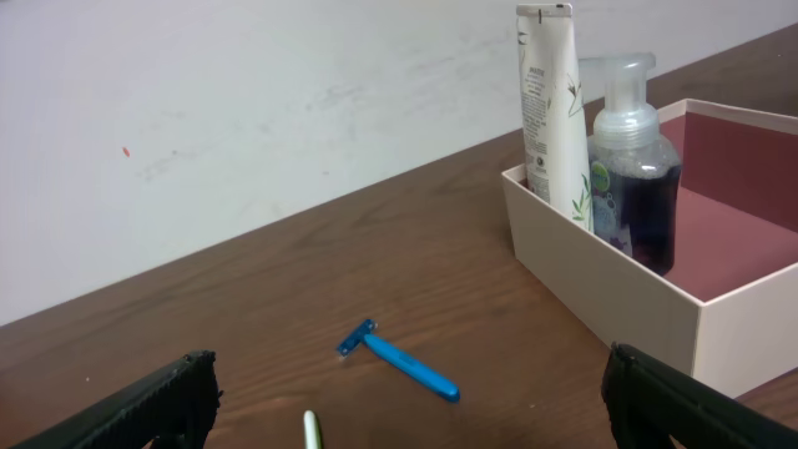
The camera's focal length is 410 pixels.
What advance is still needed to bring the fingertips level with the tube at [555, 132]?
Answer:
Approx. 21.9cm
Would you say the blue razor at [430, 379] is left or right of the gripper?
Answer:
Right
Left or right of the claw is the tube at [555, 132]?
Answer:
Right
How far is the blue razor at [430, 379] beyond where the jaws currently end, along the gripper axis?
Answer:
Approx. 13.7cm
